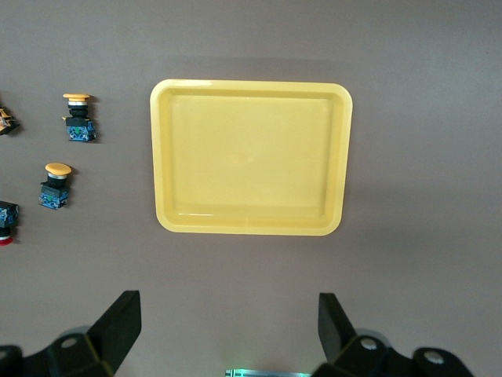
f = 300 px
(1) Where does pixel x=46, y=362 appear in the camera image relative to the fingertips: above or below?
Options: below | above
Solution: below
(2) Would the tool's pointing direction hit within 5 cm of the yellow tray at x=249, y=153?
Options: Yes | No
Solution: No
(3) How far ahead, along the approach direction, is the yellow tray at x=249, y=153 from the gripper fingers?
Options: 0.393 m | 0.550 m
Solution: 0.393 m
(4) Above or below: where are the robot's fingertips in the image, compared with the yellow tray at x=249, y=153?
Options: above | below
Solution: below
